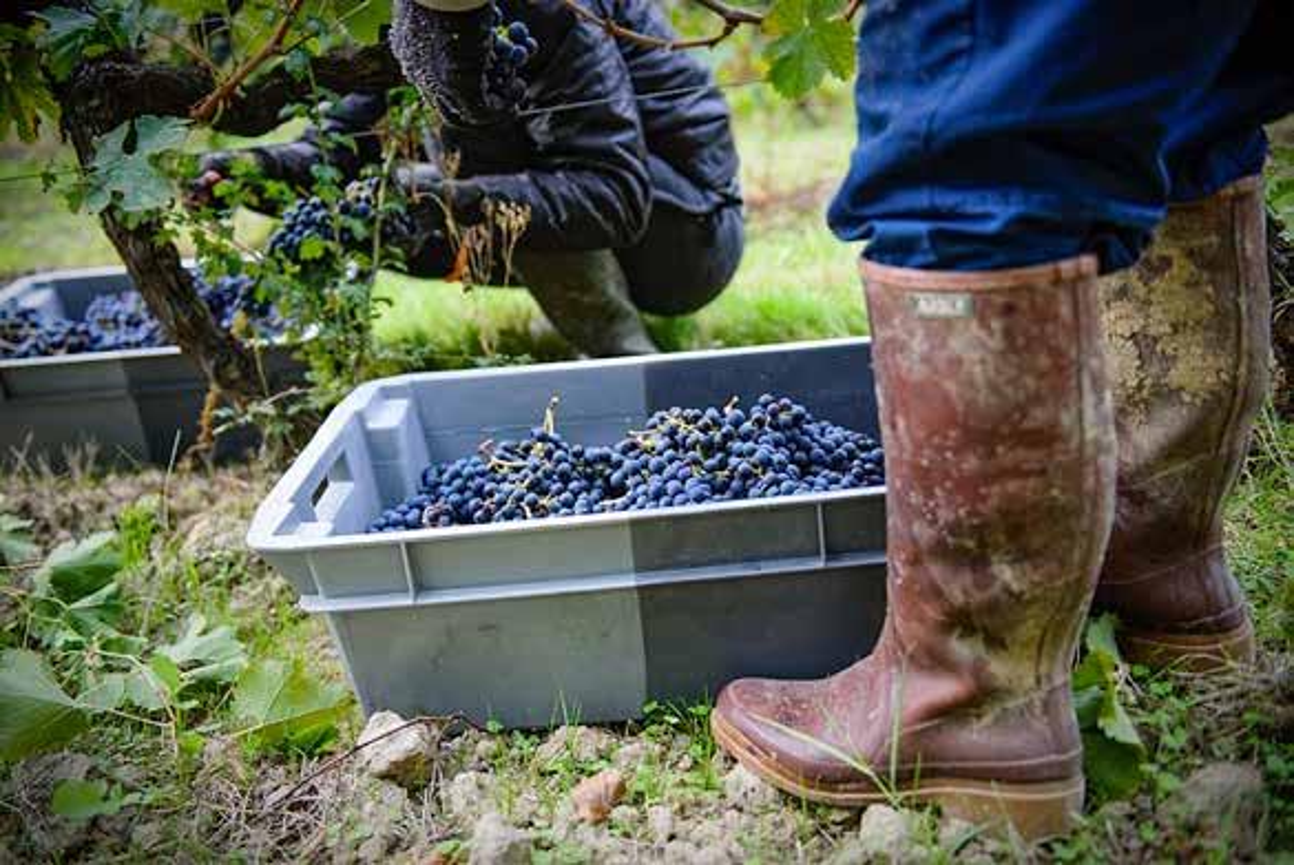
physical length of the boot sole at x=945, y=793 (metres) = 0.28
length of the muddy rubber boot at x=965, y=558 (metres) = 0.39
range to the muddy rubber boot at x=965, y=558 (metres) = 1.37
